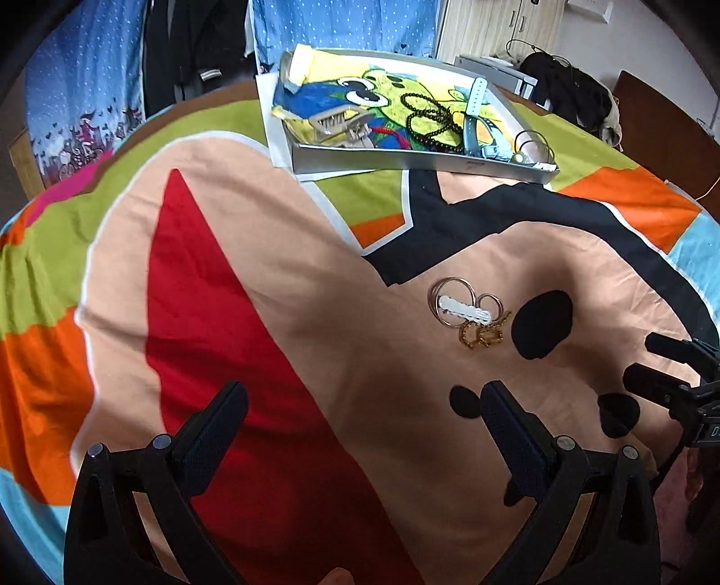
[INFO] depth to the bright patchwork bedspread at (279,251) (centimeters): 21
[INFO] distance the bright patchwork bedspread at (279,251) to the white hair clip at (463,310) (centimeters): 16
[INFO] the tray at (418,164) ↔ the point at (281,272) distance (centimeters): 16
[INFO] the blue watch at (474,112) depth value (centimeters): 24
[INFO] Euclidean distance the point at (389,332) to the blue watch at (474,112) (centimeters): 27
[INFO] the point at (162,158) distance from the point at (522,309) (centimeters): 40
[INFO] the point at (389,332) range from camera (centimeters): 20
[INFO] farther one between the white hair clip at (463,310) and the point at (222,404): white hair clip at (463,310)
